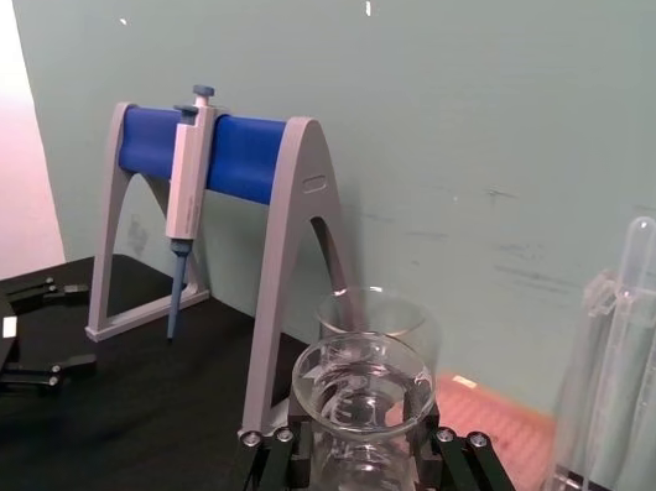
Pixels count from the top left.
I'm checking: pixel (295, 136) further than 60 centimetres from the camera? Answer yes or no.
no

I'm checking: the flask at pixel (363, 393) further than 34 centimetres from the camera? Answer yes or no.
no

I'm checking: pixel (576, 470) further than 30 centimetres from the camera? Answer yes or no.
yes

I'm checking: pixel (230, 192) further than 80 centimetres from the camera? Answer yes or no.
no

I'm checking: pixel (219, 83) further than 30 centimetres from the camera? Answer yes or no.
yes

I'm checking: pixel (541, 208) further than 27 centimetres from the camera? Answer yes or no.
yes

